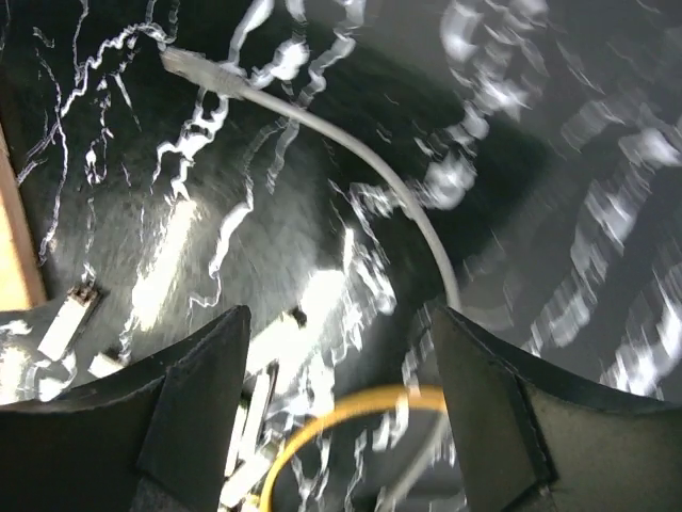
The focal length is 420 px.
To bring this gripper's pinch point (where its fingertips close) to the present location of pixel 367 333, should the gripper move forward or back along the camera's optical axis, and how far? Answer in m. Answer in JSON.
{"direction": "forward", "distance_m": 0.099}

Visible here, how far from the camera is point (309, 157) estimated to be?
229mm

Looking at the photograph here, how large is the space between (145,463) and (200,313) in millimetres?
195

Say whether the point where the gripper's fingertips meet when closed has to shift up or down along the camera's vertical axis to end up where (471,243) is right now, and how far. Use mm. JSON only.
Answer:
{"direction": "up", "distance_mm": 29}

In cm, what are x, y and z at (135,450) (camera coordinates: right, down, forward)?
(-3.5, 3.1, 6.8)

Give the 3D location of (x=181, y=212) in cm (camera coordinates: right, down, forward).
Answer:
(-9.6, -2.8, 24.5)

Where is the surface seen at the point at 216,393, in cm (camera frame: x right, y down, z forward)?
(-3.4, 3.5, 10.9)

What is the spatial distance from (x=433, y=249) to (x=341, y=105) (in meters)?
0.09

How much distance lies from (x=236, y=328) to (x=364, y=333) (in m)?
0.13

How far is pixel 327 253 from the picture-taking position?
24.0cm

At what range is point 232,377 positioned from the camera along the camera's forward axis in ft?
0.41

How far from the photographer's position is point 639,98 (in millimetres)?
203

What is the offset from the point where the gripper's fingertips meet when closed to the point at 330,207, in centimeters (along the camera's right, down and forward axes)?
(-0.6, -4.9, 8.5)

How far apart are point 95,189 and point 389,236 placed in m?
0.18

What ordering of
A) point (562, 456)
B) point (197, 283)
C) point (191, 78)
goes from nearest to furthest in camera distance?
point (562, 456)
point (191, 78)
point (197, 283)

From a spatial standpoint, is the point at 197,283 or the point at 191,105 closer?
the point at 191,105

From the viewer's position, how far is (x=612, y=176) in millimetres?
213

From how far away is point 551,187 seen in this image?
0.714 ft

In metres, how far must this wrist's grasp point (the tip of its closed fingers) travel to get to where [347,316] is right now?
0.10

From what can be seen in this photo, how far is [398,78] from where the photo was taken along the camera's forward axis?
0.21 meters

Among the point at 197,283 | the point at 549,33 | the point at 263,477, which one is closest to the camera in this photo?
the point at 549,33

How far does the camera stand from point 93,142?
0.790ft

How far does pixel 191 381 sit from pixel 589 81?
0.22 metres

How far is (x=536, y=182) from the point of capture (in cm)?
21.8

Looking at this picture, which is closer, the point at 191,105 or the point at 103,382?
the point at 103,382

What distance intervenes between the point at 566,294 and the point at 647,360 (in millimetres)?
61
